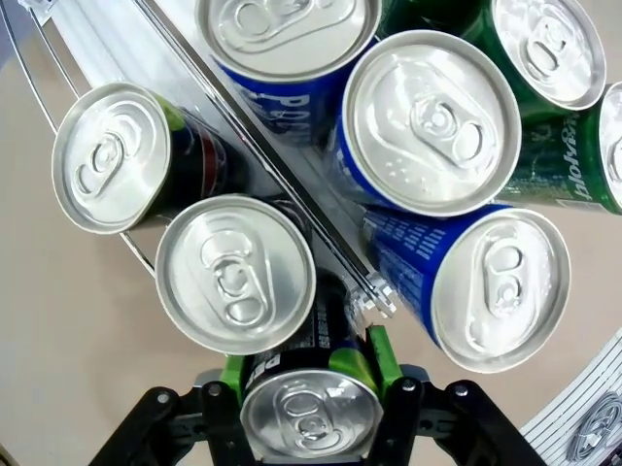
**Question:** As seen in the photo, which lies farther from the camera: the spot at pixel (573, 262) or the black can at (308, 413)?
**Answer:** The spot at pixel (573, 262)

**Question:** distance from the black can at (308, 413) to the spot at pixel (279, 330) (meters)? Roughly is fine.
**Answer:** 0.03 m

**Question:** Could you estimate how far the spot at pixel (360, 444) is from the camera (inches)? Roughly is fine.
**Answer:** 4 in

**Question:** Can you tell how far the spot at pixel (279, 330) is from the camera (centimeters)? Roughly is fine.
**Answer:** 11 cm

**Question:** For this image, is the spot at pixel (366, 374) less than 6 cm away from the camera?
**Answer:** No

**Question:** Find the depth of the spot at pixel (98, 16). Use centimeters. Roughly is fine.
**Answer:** 20 cm

